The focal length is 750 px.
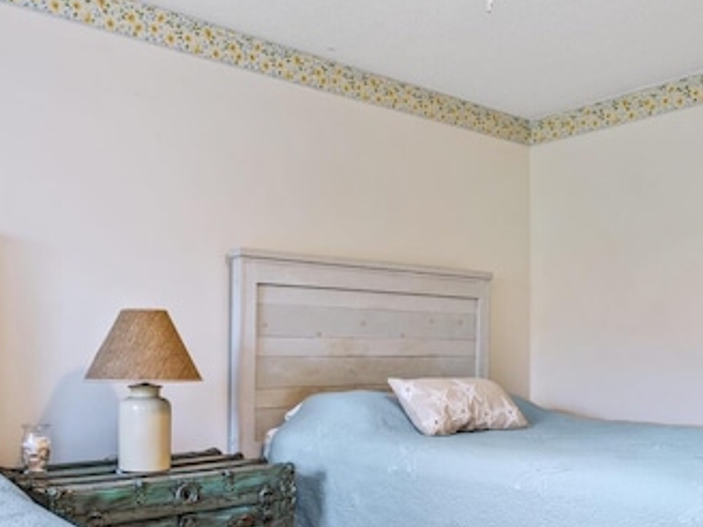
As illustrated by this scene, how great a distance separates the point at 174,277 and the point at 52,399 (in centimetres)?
65

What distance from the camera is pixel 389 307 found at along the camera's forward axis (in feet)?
11.6

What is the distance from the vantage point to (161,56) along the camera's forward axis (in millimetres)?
2986

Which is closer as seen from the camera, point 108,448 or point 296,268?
point 108,448

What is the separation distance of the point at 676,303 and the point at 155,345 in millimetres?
2623

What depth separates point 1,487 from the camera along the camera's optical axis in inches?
69.8

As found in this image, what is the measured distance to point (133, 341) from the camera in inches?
94.4

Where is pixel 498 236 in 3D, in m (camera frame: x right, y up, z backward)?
(0.80, 0.14, -4.21)

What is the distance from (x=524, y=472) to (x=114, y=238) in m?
1.67

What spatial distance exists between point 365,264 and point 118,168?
117cm

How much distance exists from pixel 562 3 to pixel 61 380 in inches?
91.2

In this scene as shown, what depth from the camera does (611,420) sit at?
3708mm

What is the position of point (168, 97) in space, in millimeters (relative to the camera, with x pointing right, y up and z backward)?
(-719, 640, -2987)

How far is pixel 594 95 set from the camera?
4037 millimetres

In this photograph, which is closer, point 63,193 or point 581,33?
point 63,193

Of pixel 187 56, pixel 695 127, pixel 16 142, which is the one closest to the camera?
pixel 16 142

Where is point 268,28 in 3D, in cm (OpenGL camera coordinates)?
(-34, 95, -318)

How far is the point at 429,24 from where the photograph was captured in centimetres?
315

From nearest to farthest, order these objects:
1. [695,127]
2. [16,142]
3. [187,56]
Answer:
[16,142] < [187,56] < [695,127]

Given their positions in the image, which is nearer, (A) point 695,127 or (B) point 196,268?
(B) point 196,268

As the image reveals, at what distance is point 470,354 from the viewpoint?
12.7 ft

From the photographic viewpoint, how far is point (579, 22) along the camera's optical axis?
10.3 ft

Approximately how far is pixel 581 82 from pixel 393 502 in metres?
2.38
